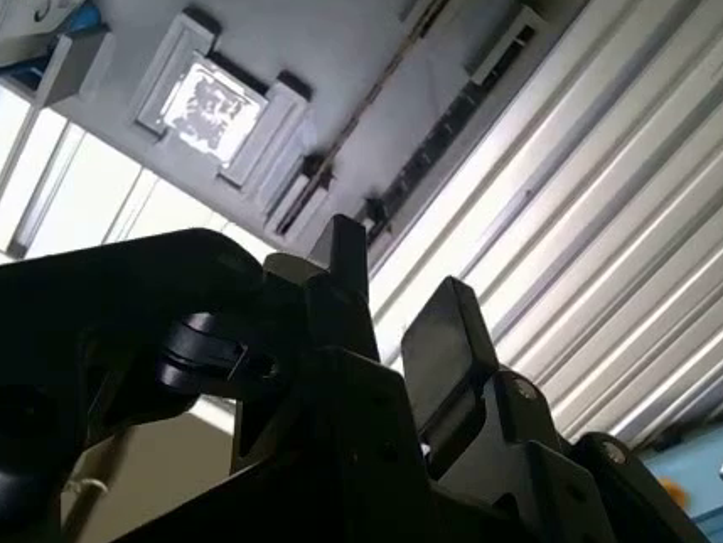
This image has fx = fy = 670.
Find the distance between the spot at <135, 260> and the spot at <86, 245>. (Unit: inches) A rough figure will do.
11 inches
Taking the spot at <135, 260> as the reference, how far behind it is the spot at <439, 304> in depth, in inches? A rough figure will do.
2 inches
How much distance lies between the spot at <666, 225> and the spot at <19, 542>, point to point, in inches? A rough figure will do.
13 inches
